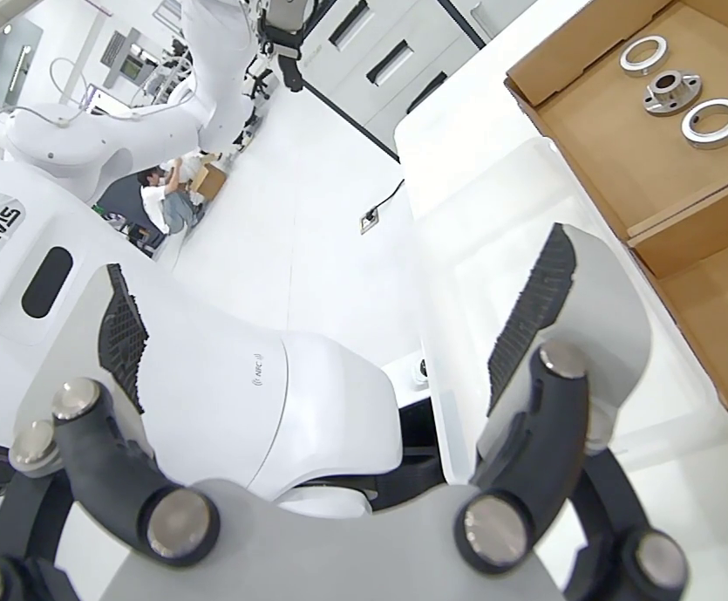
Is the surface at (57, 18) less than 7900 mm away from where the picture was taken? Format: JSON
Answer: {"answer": true}
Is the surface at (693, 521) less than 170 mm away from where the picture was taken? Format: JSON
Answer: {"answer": false}
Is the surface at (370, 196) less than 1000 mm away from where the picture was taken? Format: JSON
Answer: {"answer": false}
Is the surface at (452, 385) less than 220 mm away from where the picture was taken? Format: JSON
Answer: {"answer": false}
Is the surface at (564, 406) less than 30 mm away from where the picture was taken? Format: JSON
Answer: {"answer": false}
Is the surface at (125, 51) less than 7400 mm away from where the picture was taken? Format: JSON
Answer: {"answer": true}
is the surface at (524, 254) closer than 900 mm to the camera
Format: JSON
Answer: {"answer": true}
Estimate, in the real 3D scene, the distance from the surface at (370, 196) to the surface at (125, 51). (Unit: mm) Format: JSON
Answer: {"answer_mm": 4764}
